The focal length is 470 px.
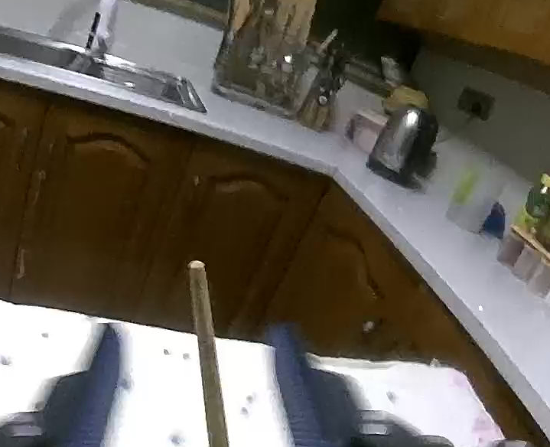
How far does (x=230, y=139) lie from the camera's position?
1.07m

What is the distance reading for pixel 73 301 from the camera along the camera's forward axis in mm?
1160

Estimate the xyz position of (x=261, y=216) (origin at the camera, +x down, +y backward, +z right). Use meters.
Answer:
(-0.016, -1.200, -0.035)

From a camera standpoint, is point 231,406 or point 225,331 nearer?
point 231,406

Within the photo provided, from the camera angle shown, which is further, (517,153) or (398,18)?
(398,18)

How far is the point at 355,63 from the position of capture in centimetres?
179.7

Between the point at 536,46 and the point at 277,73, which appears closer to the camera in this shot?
the point at 536,46

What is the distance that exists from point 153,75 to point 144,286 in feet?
2.11

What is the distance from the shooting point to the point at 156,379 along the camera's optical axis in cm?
33.7

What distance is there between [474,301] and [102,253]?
859 millimetres

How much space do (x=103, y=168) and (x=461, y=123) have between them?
1.25m

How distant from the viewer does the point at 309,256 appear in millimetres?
1221

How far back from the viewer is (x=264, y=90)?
4.757 feet

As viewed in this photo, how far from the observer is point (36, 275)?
109.2 cm

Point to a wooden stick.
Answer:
[219, 426]

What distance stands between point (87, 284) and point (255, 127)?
0.60 meters

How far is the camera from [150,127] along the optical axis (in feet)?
3.33

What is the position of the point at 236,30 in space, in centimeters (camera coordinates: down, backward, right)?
(-57.4, -133.0, -10.1)
